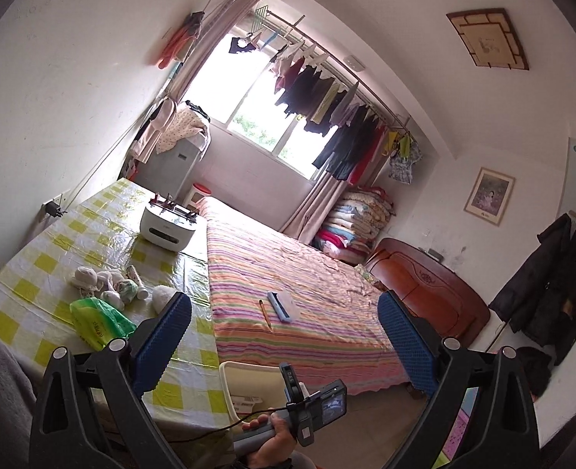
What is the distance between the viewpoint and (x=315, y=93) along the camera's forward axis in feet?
7.576

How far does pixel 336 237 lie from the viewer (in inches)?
120.80

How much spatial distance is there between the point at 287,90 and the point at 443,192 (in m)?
2.224

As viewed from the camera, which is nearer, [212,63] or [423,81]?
[423,81]

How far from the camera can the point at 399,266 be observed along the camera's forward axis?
254.0 centimetres

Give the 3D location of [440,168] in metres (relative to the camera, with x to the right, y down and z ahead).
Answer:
(2.036, -0.875, 2.607)

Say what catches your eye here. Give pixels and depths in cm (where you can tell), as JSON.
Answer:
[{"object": "pen", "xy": [265, 313], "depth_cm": 78.4}, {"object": "bin", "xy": [244, 379], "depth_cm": 51.1}, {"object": "white appliance", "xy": [169, 225], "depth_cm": 72.4}, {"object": "yellow-check cloth", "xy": [32, 255]}, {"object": "wooden headboard", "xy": [428, 286], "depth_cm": 212.8}, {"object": "green tissue pack", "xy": [98, 321], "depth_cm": 30.4}]

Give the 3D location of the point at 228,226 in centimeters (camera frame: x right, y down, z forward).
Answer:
(-36.6, -5.1, 144.3)

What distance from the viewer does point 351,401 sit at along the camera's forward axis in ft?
3.976

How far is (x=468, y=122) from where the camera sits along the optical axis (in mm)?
1884

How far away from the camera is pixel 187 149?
2.126 m

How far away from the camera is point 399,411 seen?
49.58 inches

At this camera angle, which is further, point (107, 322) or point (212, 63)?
point (212, 63)

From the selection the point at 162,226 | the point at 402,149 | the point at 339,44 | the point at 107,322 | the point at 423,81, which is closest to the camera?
the point at 107,322

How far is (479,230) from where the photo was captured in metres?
1.895

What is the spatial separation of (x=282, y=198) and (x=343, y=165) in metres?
0.978

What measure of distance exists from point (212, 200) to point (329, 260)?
48.94 inches

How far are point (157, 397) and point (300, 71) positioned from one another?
290.9 centimetres
